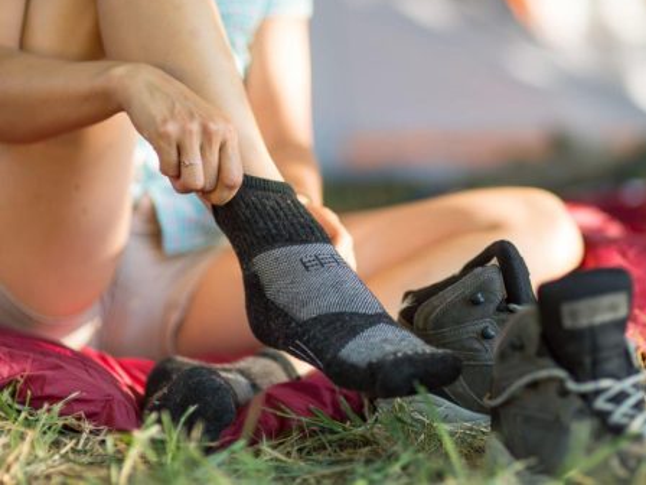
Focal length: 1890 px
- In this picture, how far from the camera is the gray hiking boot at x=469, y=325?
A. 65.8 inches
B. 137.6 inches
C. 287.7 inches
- A
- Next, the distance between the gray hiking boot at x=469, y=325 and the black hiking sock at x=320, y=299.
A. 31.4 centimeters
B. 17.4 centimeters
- B
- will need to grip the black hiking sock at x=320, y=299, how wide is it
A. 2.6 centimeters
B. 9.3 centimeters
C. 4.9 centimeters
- B
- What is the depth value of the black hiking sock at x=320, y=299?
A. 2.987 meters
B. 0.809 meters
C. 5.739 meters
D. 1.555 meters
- D
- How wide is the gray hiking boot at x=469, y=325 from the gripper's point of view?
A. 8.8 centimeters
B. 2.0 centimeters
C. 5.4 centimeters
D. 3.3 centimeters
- A
